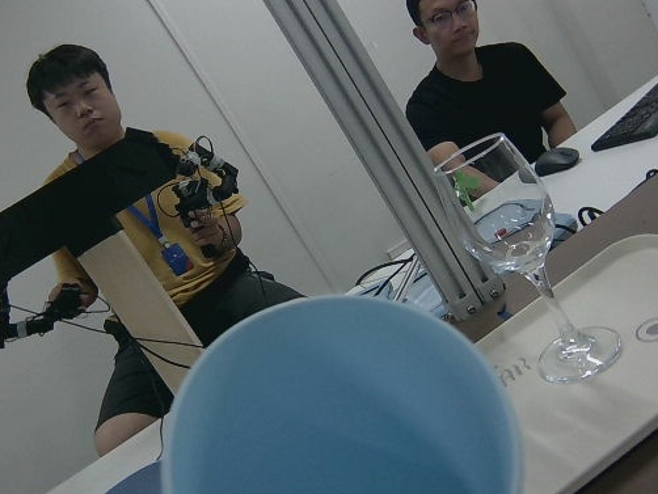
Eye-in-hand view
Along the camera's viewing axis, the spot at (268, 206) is 255.5 centimeters out.
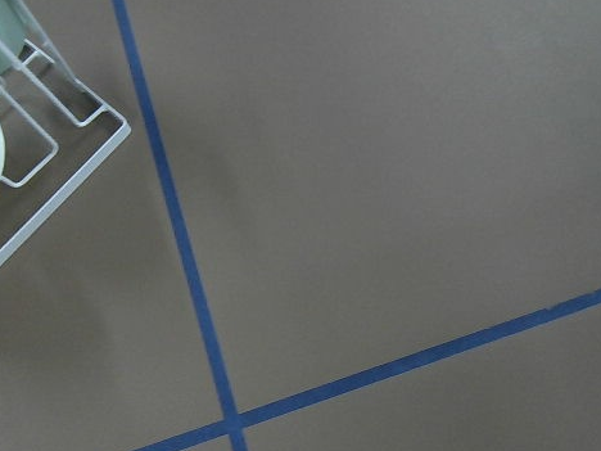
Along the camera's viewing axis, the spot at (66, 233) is 45.0 centimeters out.
